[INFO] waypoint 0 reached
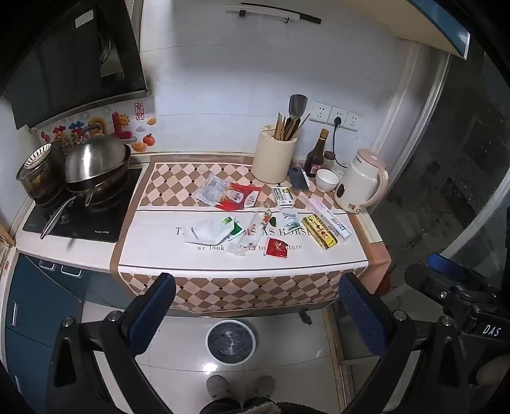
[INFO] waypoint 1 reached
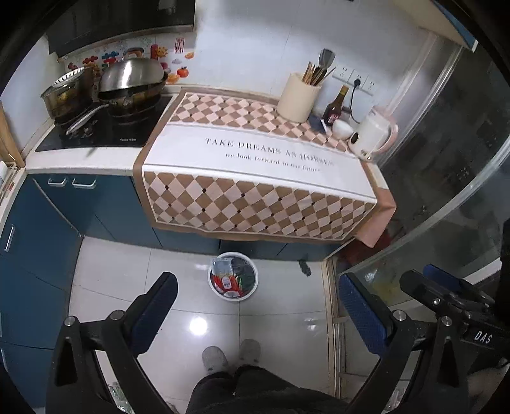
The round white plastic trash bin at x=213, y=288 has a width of 25 cm.
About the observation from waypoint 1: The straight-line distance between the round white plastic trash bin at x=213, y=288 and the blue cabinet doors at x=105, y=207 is 62 cm.
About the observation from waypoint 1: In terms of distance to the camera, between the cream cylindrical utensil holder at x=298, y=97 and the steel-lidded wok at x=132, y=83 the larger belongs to the cream cylindrical utensil holder.
